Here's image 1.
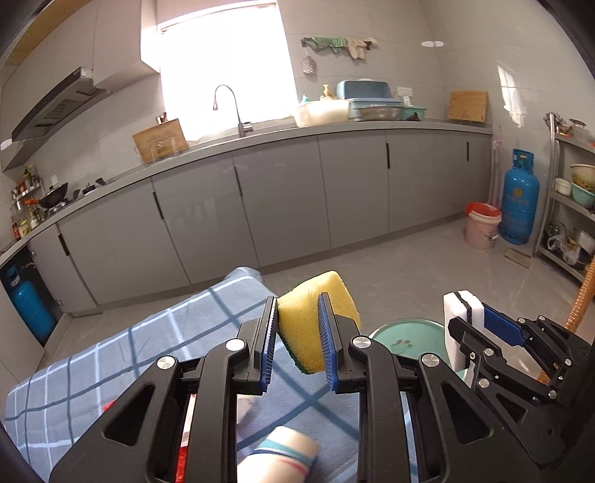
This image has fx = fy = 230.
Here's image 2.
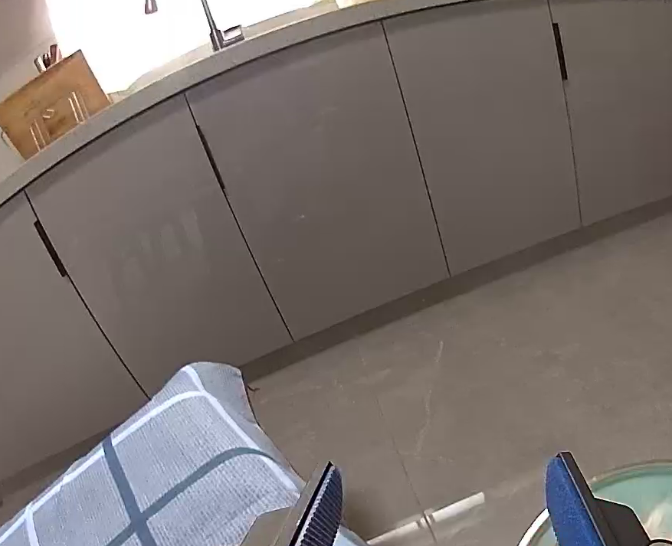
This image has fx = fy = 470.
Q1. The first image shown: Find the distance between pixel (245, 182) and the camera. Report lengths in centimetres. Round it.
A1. 106 cm.

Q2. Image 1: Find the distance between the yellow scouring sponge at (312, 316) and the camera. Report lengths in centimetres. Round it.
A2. 12 cm.

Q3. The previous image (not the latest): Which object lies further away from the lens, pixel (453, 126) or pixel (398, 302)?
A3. Pixel (453, 126).

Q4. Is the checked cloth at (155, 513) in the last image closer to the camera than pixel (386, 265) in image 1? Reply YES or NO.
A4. YES.

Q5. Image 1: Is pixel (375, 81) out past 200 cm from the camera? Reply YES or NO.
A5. NO.

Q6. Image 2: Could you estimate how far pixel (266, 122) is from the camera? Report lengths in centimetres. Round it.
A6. 95 cm.

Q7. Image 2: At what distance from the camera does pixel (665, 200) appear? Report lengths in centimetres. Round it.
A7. 119 cm.

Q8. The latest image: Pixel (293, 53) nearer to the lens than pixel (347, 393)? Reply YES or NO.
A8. YES.

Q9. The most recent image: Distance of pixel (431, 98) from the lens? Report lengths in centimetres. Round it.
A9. 98 cm.

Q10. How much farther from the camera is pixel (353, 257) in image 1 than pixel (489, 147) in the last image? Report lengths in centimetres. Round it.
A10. 31 cm.

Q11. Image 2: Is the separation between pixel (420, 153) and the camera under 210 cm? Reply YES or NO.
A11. YES.

